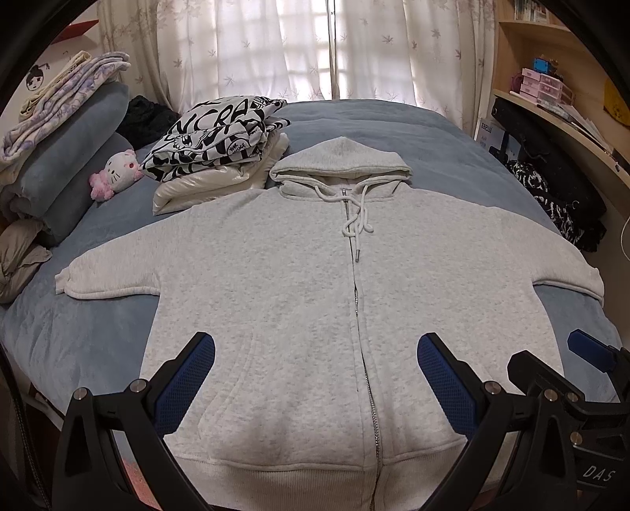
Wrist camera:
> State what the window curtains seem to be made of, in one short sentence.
They seem to be made of thin, light-coloured fabric.
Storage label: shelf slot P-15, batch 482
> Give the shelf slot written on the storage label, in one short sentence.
The shelf slot is P-15.
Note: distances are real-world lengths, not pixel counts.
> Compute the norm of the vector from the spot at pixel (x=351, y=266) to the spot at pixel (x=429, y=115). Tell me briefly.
It comes to 1.061 m.
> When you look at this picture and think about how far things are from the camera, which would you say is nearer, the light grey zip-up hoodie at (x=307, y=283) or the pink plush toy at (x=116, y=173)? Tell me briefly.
The light grey zip-up hoodie, I think.
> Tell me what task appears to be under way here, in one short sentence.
A piece of clothing is spread out flat on a bed, apparently ready to be folded by the gripper.
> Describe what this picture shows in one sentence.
A light grey zip-up hoodie lies spread out on a blue-covered bed, with folded bedding and a pink and white plush toy to the left, curtains behind, shelves to the right, and black gripper parts in the foreground.
